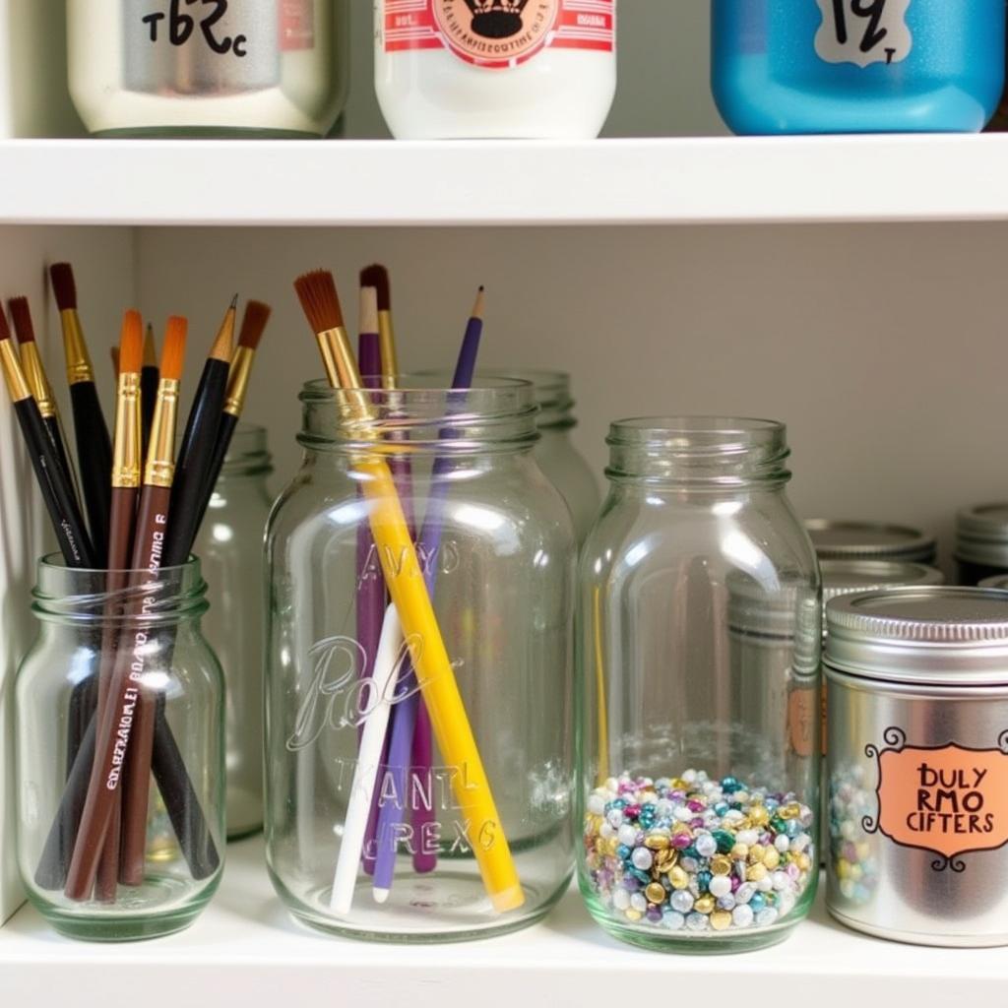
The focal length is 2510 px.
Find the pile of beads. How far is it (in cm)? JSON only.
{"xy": [698, 850], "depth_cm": 76.0}
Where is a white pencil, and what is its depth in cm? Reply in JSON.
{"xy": [368, 760], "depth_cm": 78.2}
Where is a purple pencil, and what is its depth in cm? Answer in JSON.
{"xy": [413, 711], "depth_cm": 78.2}
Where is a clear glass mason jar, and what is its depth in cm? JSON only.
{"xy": [386, 721], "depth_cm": 78.1}
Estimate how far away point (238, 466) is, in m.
0.880
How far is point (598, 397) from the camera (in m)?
0.925
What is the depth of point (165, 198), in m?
0.733
